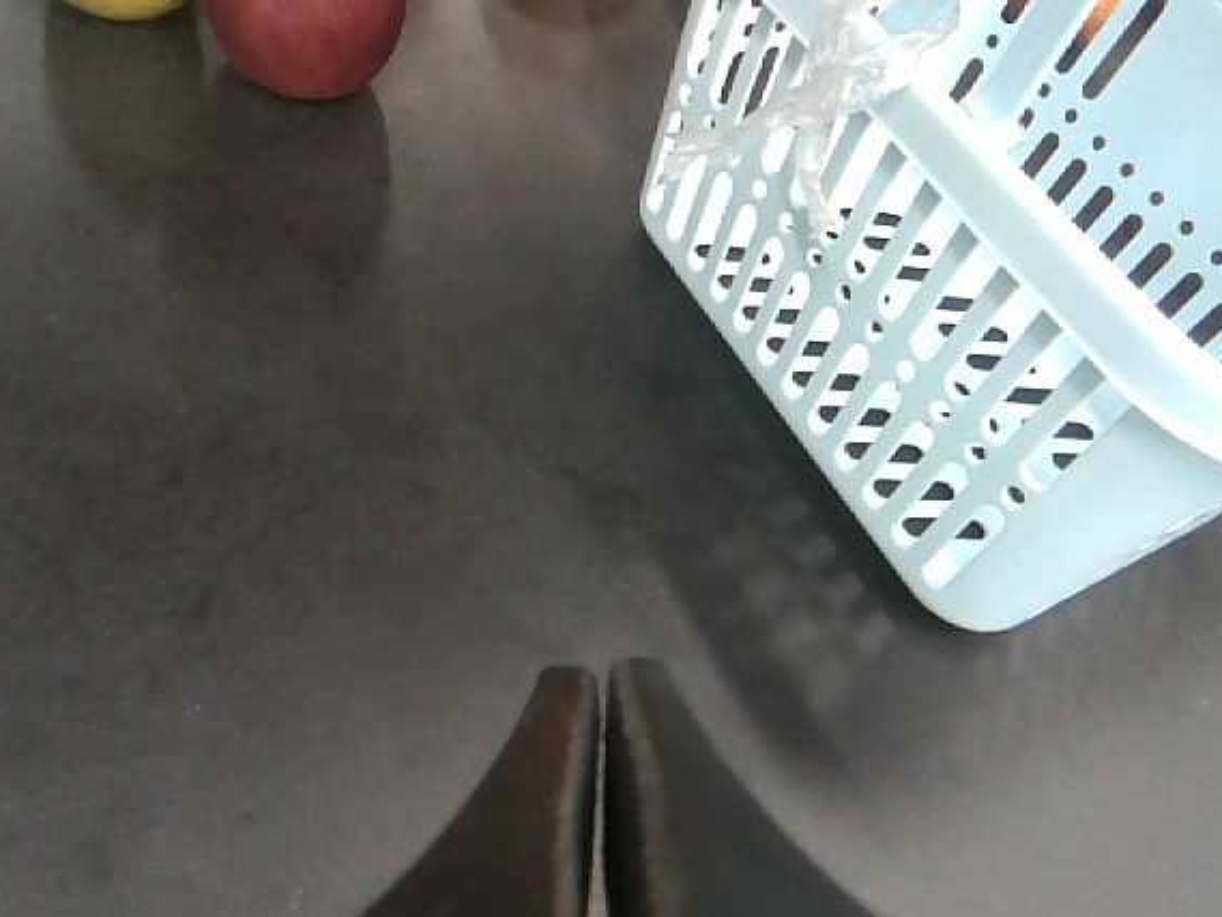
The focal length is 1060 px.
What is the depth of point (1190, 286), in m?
0.423
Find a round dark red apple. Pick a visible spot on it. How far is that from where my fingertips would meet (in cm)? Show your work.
Where the fingertips would meet: pixel (603, 738), depth ≈ 12.0 cm
Round dark red apple: pixel (301, 48), depth ≈ 39.9 cm
Forward = object depth - fingertip depth = 39.9 - 12.0 = 27.9 cm
Right of the fingertips ≈ -11.2 cm
Down from the fingertips ≈ -18.8 cm
Distance = sqrt(forward^2 + right^2 + down^2) = sqrt(27.9^2 + (-11.2)^2 + (-18.8)^2) = 35.5 cm
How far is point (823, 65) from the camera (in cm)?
28.3
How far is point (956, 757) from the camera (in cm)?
33.9
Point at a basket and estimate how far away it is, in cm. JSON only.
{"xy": [1042, 353], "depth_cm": 26.8}
